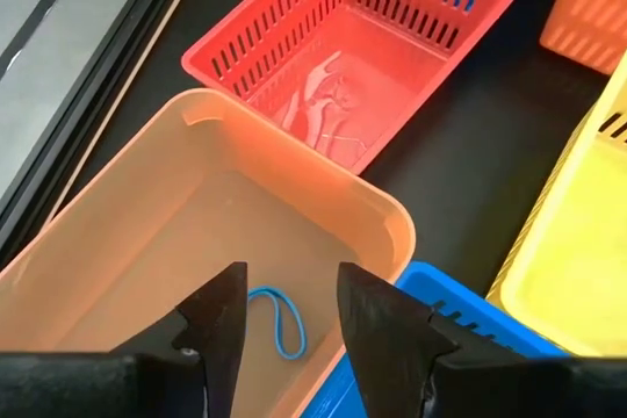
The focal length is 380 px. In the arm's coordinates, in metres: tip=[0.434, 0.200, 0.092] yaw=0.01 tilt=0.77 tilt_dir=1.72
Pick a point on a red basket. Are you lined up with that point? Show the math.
Red basket: at (336, 64)
Spot straight below the gripper: (306, 320)
Error right in the picture ≈ 0.029 m
Error up in the picture ≈ 0.167 m
Picture right, in the arm's axes = (cos(yaw), sin(yaw)) = (cos(0.01), sin(0.01)) = (1.000, 0.010)
Picture up, in the arm's axes = (-sin(yaw), cos(yaw)) = (-0.010, 1.000)
Move = error right · picture right + error up · picture up = 0.029 · (1.000, 0.010) + 0.167 · (-0.010, 1.000) = (0.027, 0.167) m
New position = tip + move = (0.434, 0.200) + (0.027, 0.167) = (0.461, 0.367) m
Distance to move = √(0.027² + 0.167²) = 0.169 m
Lined up (within 0.02 m)? 0.169 ≥ 0.02, so no
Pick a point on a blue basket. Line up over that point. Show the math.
Blue basket: at (426, 283)
Spot straight below the gripper: (306, 320)
Error right in the picture ≈ 0.049 m
Error up in the picture ≈ 0.007 m
Picture right, in the arm's axes = (cos(yaw), sin(yaw)) = (cos(0.01), sin(0.01)) = (1.000, 0.010)
Picture up, in the arm's axes = (-sin(yaw), cos(yaw)) = (-0.010, 1.000)
Move = error right · picture right + error up · picture up = 0.049 · (1.000, 0.010) + 0.007 · (-0.010, 1.000) = (0.049, 0.007) m
New position = tip + move = (0.434, 0.200) + (0.049, 0.007) = (0.483, 0.207) m
Distance to move = √(0.049² + 0.007²) = 0.049 m
Lined up before the move (within 0.02 m)? 0.049 ≥ 0.02, so no
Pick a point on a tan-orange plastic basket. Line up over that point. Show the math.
Tan-orange plastic basket: at (586, 29)
Spot straight below the gripper: (306, 320)
Error right in the picture ≈ 0.167 m
Error up in the picture ≈ 0.152 m
Picture right, in the arm's axes = (cos(yaw), sin(yaw)) = (cos(0.01), sin(0.01)) = (1.000, 0.010)
Picture up, in the arm's axes = (-sin(yaw), cos(yaw)) = (-0.010, 1.000)
Move = error right · picture right + error up · picture up = 0.167 · (1.000, 0.010) + 0.152 · (-0.010, 1.000) = (0.165, 0.154) m
New position = tip + move = (0.434, 0.200) + (0.165, 0.154) = (0.599, 0.354) m
Distance to move = √(0.165² + 0.154²) = 0.226 m
Lined up before the move (within 0.02 m)? 0.226 ≥ 0.02, so no
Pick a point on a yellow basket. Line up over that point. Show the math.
Yellow basket: at (561, 288)
Spot straight below the gripper: (306, 320)
Error right in the picture ≈ 0.128 m
Error up in the picture ≈ 0.013 m
Picture right, in the arm's axes = (cos(yaw), sin(yaw)) = (cos(0.01), sin(0.01)) = (1.000, 0.010)
Picture up, in the arm's axes = (-sin(yaw), cos(yaw)) = (-0.010, 1.000)
Move = error right · picture right + error up · picture up = 0.128 · (1.000, 0.010) + 0.013 · (-0.010, 1.000) = (0.128, 0.014) m
New position = tip + move = (0.434, 0.200) + (0.128, 0.014) = (0.562, 0.214) m
Distance to move = √(0.128² + 0.014²) = 0.129 m
Lined up before the move (within 0.02 m)? 0.129 ≥ 0.02, so no
